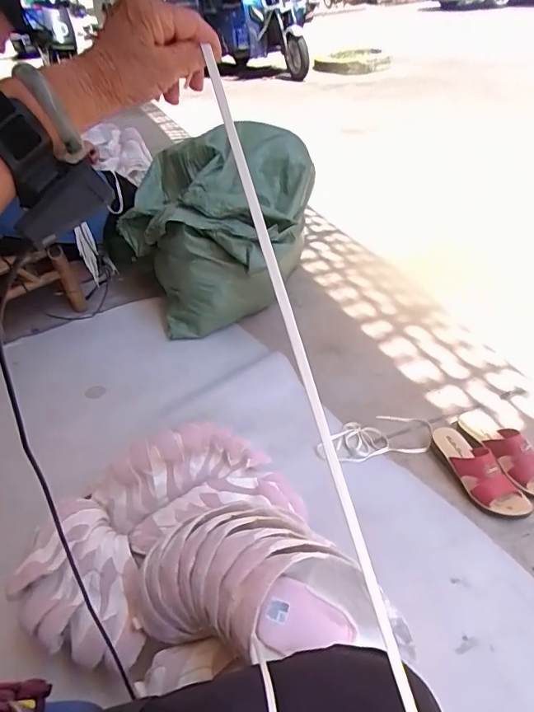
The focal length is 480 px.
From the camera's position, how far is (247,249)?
1214 millimetres

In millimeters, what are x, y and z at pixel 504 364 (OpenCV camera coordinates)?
(602, 22, 1228)

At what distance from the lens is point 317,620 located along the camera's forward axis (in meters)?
0.576

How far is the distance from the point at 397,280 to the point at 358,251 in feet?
0.927

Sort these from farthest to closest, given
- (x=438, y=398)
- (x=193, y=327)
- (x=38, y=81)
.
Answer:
(x=193, y=327)
(x=438, y=398)
(x=38, y=81)

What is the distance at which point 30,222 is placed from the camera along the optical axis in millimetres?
335

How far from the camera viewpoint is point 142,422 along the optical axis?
1176 mm

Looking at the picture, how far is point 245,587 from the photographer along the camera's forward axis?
54.9 centimetres

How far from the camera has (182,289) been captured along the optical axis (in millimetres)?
1364

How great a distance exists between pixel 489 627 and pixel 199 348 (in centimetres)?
92.9

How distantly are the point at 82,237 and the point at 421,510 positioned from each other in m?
1.055

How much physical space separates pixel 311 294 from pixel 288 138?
0.478m

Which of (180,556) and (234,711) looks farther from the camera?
(180,556)

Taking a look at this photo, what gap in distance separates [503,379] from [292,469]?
58.6cm

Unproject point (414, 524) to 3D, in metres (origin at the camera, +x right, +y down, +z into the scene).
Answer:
(0.273, 0.310, 0.893)

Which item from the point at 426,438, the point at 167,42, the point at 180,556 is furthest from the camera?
the point at 426,438

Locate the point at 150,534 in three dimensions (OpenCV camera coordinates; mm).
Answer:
(-187, 285, 775)

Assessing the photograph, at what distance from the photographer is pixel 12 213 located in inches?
13.01

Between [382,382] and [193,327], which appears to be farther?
[193,327]

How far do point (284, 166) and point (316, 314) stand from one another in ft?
1.474

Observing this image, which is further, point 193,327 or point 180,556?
point 193,327

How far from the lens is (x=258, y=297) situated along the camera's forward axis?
4.264 ft

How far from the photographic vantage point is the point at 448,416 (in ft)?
3.624
